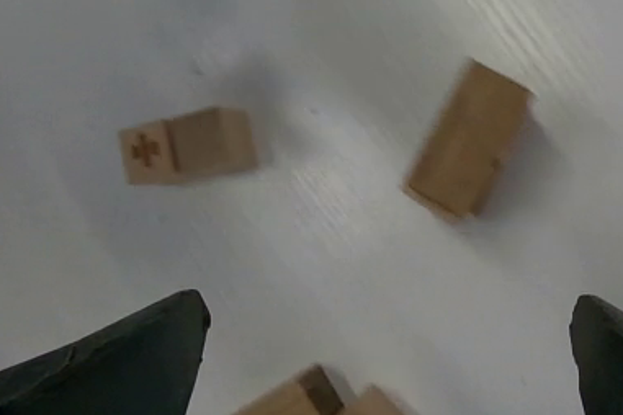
### In the picture, if the plain tan cube at (463,157) slid a little to the left, would the sideways gap between the plain tan cube at (463,157) and the cross widen?
no

### If a card slides sideways across the lens and the cross is still visible after the plain wood block at (291,412) is hidden, which side did the card come from, left or right?
right

### Hauling the plain tan cube at (463,157) over to the plain wood block at (291,412), which side of the plain tan cube at (463,157) is the leading side, left or right?
left

